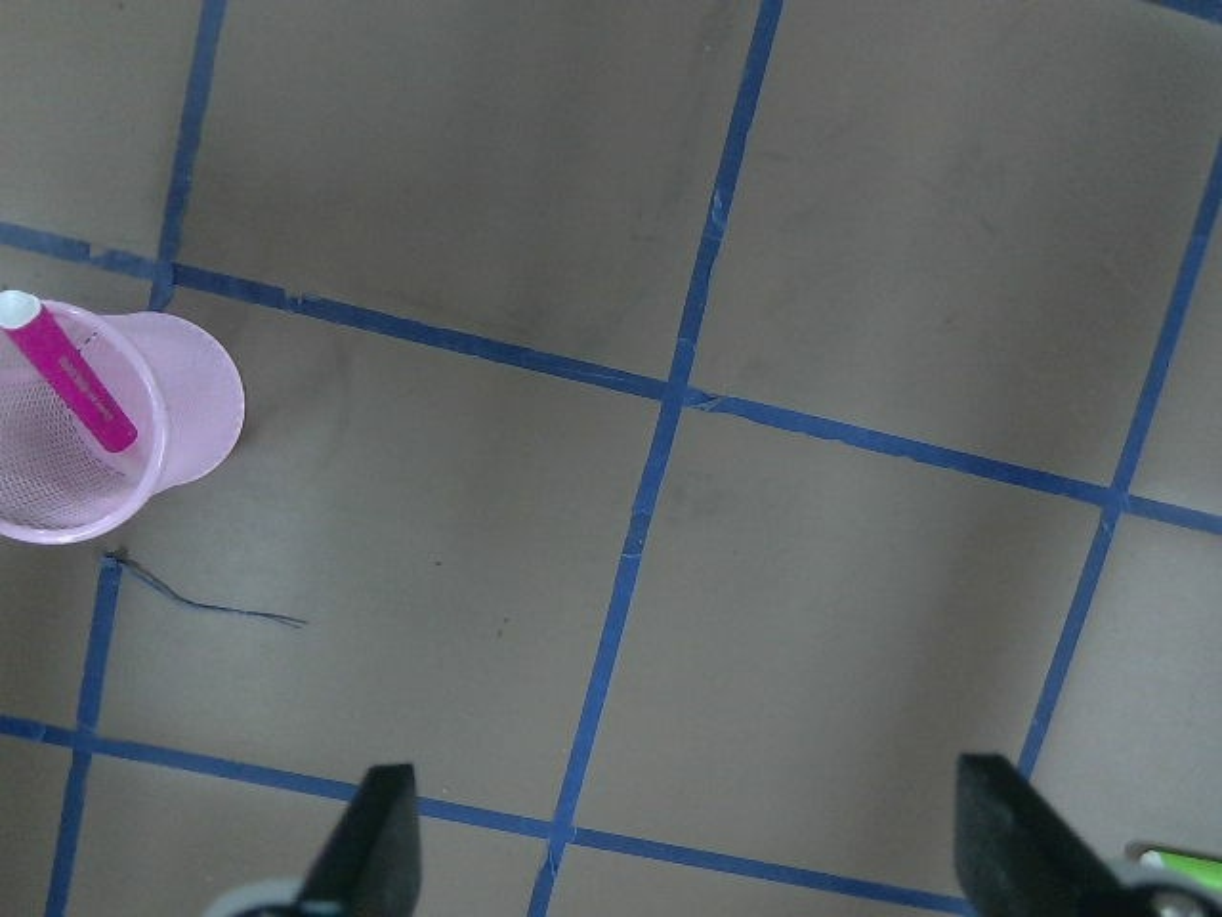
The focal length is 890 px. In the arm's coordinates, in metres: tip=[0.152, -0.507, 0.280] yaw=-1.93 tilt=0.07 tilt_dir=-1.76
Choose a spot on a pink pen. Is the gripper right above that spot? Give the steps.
Pink pen: pixel (27, 319)
Going straight down, the gripper lands at: (603, 518)
Offset right in the image ≈ -0.199 m
Offset up in the image ≈ 0.095 m
Image right, in the arm's axes = (cos(yaw), sin(yaw)) = (cos(-1.93), sin(-1.93)) = (-0.352, -0.936)
Image up, in the arm's axes = (-sin(yaw), cos(yaw)) = (0.936, -0.352)
Move = offset right * image right + offset up * image up = -0.199 * (-0.352, -0.936) + 0.095 * (0.936, -0.352) = (0.159, 0.153) m
New position = tip + move = (0.152, -0.507) + (0.159, 0.153) = (0.311, -0.354) m
Length of the move = sqrt(0.159^2 + 0.153^2) = 0.221 m
Lined up (within 0.02 m)? 0.221 >= 0.02, so no
